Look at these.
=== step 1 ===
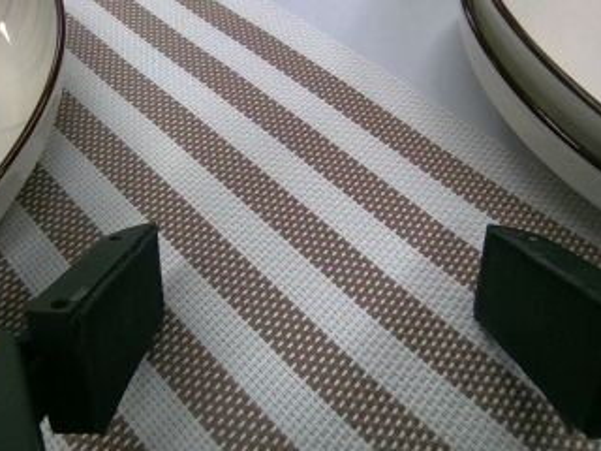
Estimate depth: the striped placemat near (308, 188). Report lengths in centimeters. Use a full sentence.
From the lens, the striped placemat near (308, 188) is about 11.8 cm away.
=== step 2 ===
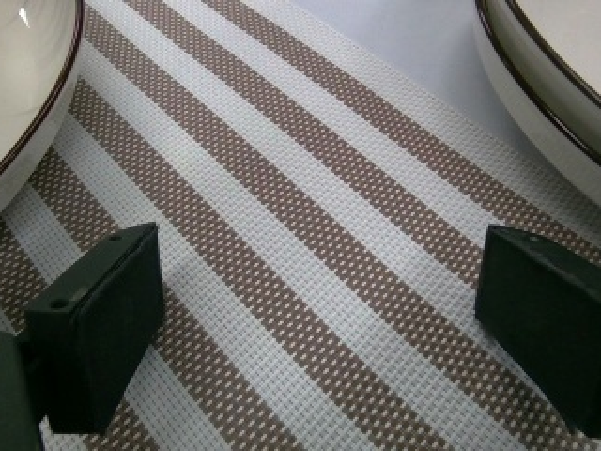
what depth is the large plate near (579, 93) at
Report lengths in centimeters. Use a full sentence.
Along the camera's viewing axis, the large plate near (579, 93) is 8.5 cm out.
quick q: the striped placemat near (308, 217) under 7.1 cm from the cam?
nope
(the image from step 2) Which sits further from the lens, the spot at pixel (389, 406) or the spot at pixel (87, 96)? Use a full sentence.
Comparing the spot at pixel (389, 406) and the spot at pixel (87, 96), the more distant object is the spot at pixel (87, 96).
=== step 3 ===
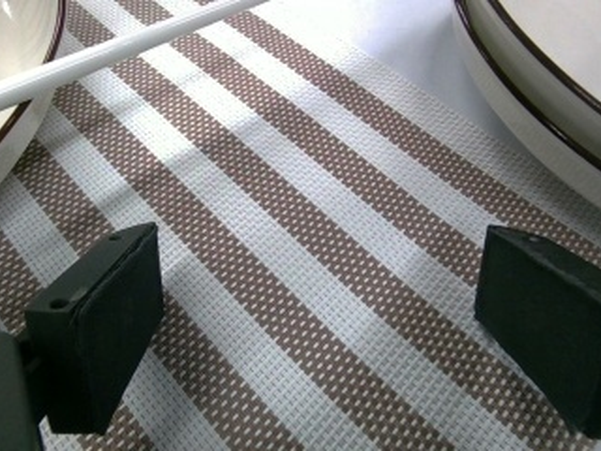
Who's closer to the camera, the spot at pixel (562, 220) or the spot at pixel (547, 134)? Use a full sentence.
In the depth comparison of the spot at pixel (562, 220) and the spot at pixel (547, 134), the closer one is the spot at pixel (547, 134).
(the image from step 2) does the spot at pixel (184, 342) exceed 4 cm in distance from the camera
yep
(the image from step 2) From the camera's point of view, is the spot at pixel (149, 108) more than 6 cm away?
yep
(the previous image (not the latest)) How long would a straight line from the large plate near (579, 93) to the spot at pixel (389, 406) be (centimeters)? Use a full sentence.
The large plate near (579, 93) and the spot at pixel (389, 406) are 7.7 cm apart.
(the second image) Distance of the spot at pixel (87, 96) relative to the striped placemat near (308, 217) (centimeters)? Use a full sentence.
The striped placemat near (308, 217) and the spot at pixel (87, 96) sit about 8.6 cm from each other.
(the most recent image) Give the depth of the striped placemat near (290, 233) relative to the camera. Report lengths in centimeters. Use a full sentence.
The depth of the striped placemat near (290, 233) is 11.0 cm.
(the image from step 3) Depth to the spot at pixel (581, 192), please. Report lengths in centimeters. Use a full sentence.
The z-distance from the camera to the spot at pixel (581, 192) is 9.8 cm.
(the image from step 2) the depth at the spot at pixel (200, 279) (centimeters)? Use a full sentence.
Looking through the camera, the spot at pixel (200, 279) is about 10.3 cm away.
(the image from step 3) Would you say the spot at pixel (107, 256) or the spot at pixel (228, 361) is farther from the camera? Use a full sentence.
Seen from the camera, of the spot at pixel (107, 256) and the spot at pixel (228, 361) the further one is the spot at pixel (228, 361).
